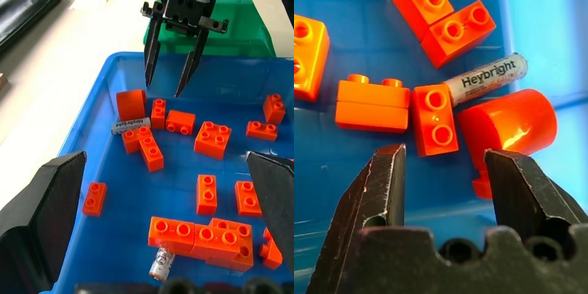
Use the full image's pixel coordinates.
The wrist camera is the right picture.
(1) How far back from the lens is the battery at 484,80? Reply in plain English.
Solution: From the lens, the battery at 484,80 is about 0.143 m away.
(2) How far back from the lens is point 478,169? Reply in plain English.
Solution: From the lens, point 478,169 is about 0.146 m away.
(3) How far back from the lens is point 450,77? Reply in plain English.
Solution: From the lens, point 450,77 is about 0.152 m away.
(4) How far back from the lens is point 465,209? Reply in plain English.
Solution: From the lens, point 465,209 is about 0.143 m away.
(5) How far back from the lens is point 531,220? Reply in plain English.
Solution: From the lens, point 531,220 is about 0.073 m away.
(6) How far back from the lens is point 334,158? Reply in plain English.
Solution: From the lens, point 334,158 is about 0.128 m away.
